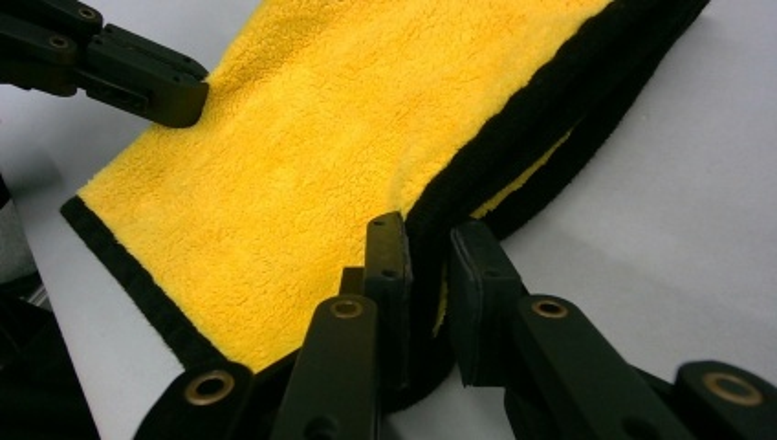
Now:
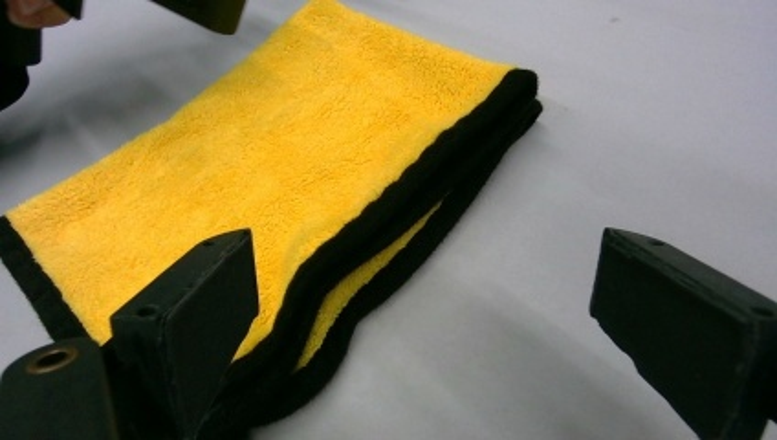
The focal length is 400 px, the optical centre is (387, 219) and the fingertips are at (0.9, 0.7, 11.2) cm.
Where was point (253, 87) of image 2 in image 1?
[314, 10]
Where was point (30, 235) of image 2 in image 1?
[106, 214]
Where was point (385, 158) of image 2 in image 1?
[500, 69]
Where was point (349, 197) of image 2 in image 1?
[456, 118]
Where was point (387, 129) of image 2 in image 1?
[496, 38]
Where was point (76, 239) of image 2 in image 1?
[153, 213]
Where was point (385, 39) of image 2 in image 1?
out of view
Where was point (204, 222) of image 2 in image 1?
[289, 181]
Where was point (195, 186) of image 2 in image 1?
[271, 140]
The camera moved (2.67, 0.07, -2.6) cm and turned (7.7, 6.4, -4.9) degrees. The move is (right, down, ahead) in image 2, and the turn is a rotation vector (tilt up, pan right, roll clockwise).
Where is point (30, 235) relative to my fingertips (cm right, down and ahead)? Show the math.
Match in image 1: (106, 214)
Lens distortion: small
Corrected for the turn = (106, 214) rotated by (-7.7, -6.4, 4.9) degrees = (31, 242)
Disparity in y = 242 - 235 = 7 px, too small to triangulate
Estimated depth ~ 18.1 cm
Right of the camera ~ -16.4 cm
Down from the camera ~ 0.7 cm
From the fingertips = (right, down, depth) - fingertips = (-16.4, 0.7, 18.1) - (0.9, 0.7, 11.2) = (-17.3, 0.0, 6.9) cm
Would the fingertips close on that exact spot? no
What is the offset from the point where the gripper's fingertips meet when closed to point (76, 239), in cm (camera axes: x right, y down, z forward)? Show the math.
Match in image 1: (153, 213)
Lens distortion: small, but there's too little parallax to triangulate reliably
Estimated depth ~ 17.5 cm
Right of the camera ~ -13.8 cm
Down from the camera ~ 0.9 cm
From the fingertips = (right, down, depth) - fingertips = (-13.8, 0.9, 17.5) - (0.9, 0.7, 11.2) = (-14.7, 0.2, 6.3) cm
Would the fingertips close on that exact spot? no
